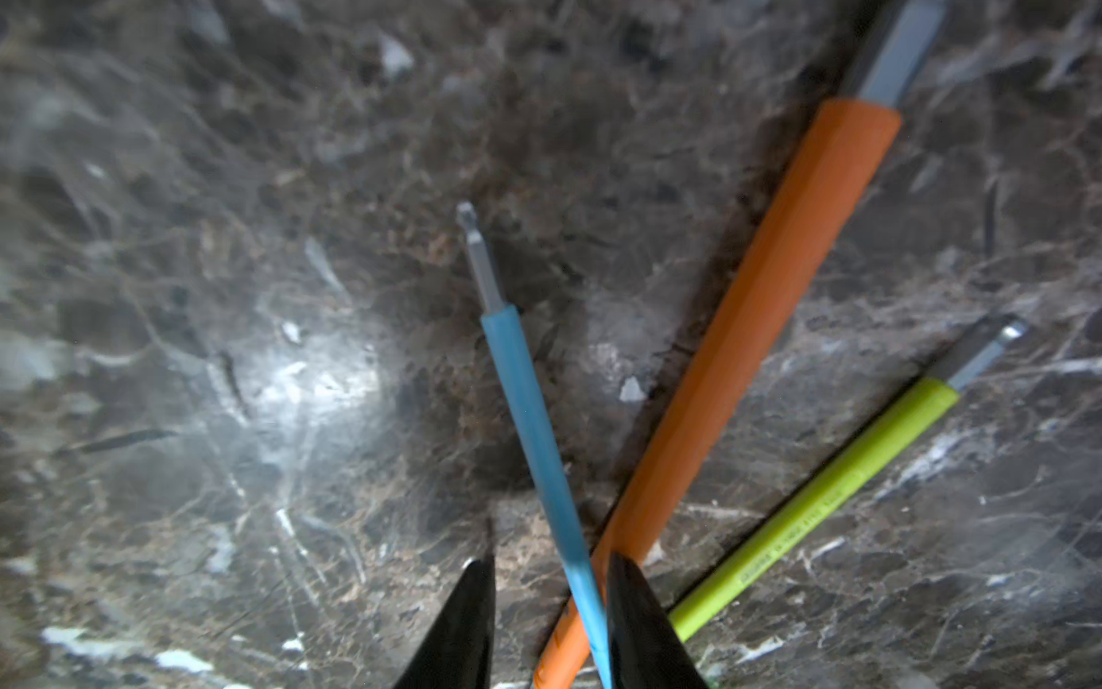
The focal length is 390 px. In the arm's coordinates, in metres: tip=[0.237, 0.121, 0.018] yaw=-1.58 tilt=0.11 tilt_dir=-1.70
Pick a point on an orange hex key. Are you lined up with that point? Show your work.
Orange hex key: at (855, 127)
Spot straight below the gripper: (544, 541)
Offset right in the image ≈ 0.046 m
Offset up in the image ≈ 0.089 m
Image right, in the arm's axes = (cos(yaw), sin(yaw)) = (cos(-1.58), sin(-1.58)) = (-0.009, -1.000)
Image up, in the arm's axes = (-sin(yaw), cos(yaw)) = (1.000, -0.009)
Move = offset right * image right + offset up * image up = 0.046 * (-0.009, -1.000) + 0.089 * (1.000, -0.009) = (0.089, -0.047) m
New position = tip + move = (0.237, 0.121) + (0.089, -0.047) = (0.326, 0.074) m
Distance to move = sqrt(0.089^2 + (-0.047)^2) = 0.101 m
Lined up (within 0.02 m)? 0.101 >= 0.02, so no
